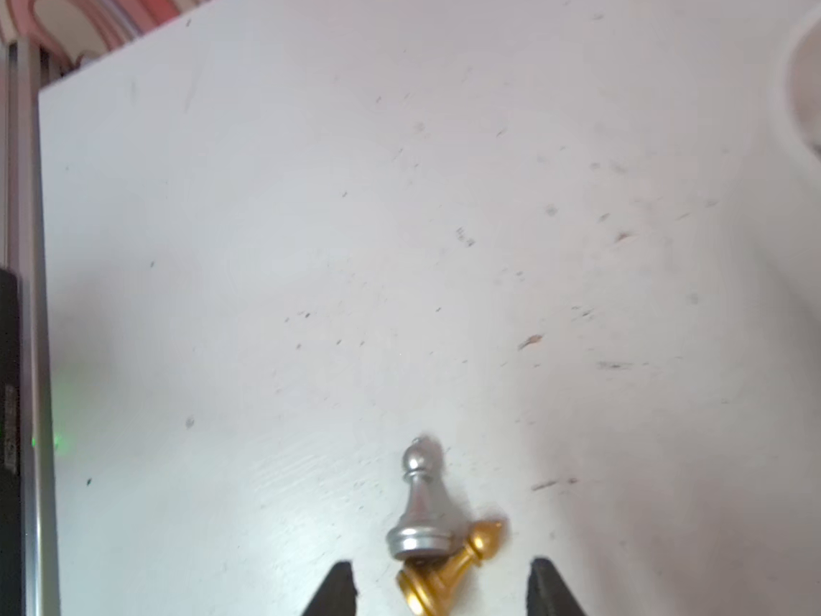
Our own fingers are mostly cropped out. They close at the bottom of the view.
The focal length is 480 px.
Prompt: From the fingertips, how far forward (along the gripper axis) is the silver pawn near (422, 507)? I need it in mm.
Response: 78

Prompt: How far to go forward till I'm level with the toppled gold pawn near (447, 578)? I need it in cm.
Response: 5.6

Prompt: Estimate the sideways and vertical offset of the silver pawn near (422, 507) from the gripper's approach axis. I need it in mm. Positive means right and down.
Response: [-10, 65]

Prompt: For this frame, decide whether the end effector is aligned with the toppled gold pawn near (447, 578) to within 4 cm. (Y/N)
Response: N.

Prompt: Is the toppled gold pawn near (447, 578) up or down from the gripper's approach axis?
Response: down

